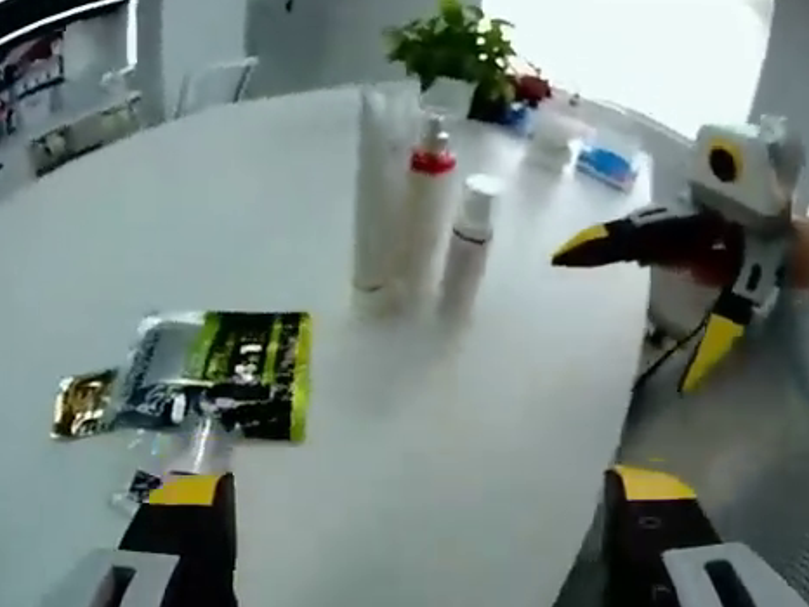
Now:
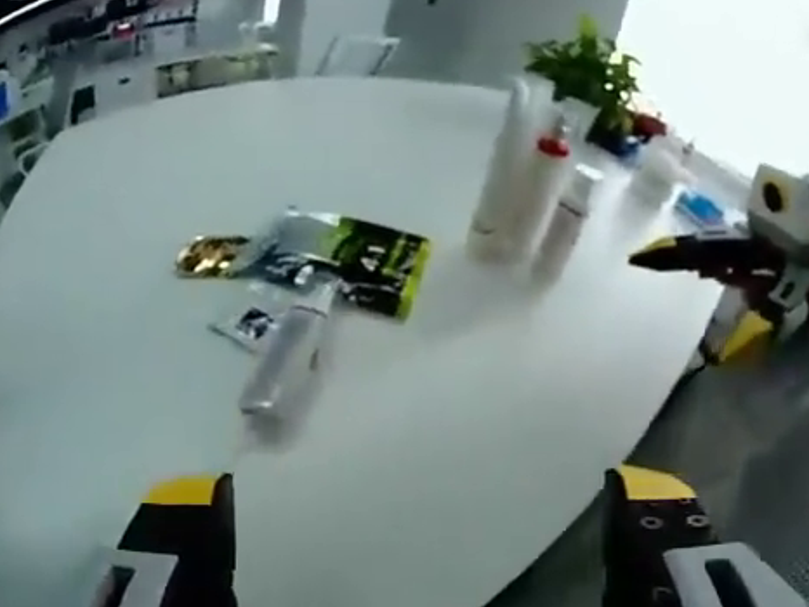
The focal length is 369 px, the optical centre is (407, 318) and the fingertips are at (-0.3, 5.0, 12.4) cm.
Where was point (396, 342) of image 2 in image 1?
[300, 464]
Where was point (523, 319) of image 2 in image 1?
[443, 379]
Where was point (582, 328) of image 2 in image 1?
[511, 367]
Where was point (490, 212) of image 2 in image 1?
[371, 268]
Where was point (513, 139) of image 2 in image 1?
[379, 173]
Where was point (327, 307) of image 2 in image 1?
[206, 459]
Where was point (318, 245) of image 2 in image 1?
[186, 363]
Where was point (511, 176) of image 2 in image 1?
[387, 216]
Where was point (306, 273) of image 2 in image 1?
[180, 405]
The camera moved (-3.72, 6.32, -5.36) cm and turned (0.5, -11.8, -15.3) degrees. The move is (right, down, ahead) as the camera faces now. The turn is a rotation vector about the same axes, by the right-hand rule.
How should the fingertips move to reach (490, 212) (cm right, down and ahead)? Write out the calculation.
In image 1: (371, 268)
Lens distortion: too large to triangulate
Depth by eye ≈ 32.8 cm
Right of the camera ≈ 7.7 cm
Down from the camera ≈ -9.9 cm
Offset = (right, down, depth) - fingertips = (7.7, -9.9, 32.8) - (-0.3, 5.0, 12.4) = (8.0, -14.9, 20.4) cm
Between the fingers? no
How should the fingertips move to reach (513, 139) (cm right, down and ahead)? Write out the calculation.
In image 1: (379, 173)
Lens distortion: too large to triangulate
Depth by eye ≈ 27.3 cm
Right of the camera ≈ 8.8 cm
Down from the camera ≈ -15.0 cm
Offset = (right, down, depth) - fingertips = (8.8, -15.0, 27.3) - (-0.3, 5.0, 12.4) = (9.1, -20.0, 14.9) cm
Between the fingers? no
